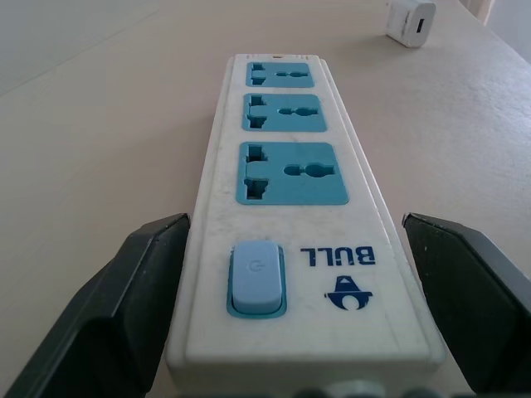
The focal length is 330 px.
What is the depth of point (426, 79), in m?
0.225
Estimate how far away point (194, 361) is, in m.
0.061
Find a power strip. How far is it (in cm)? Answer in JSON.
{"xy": [299, 296], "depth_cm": 7.0}
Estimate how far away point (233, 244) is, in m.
0.080
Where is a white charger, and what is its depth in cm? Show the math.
Position in the image: (410, 21)
Opposite edges: (388, 18), (431, 26)
Size in the image = √((431 − 388)² + (26 − 18)²) = 44 px
True size ≈ 3.3 cm
Distance = focal length × true size ÷ size in the image = 330 × 3.3 ÷ 44 = 24.8 cm
